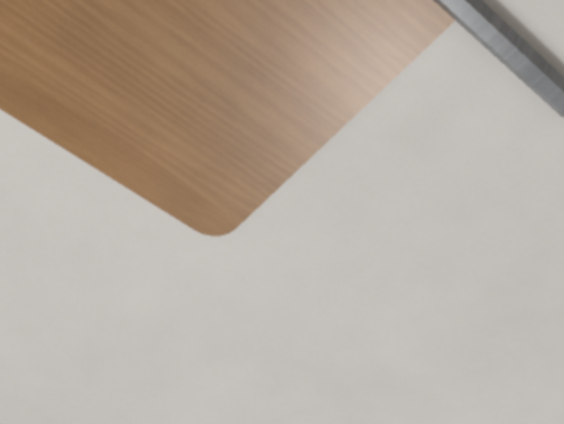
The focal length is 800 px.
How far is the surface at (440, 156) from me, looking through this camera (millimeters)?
272
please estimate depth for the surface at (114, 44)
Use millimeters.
254
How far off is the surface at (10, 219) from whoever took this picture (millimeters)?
302
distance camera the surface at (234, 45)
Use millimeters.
251
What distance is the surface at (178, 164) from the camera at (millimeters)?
281
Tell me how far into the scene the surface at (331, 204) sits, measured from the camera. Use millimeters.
288
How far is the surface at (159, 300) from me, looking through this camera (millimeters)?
324
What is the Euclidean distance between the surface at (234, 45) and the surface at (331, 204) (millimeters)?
69
